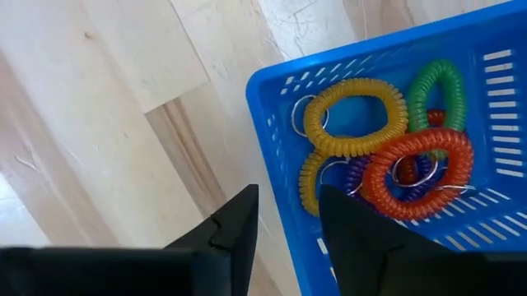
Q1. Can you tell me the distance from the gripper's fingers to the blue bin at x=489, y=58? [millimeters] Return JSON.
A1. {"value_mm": 144}

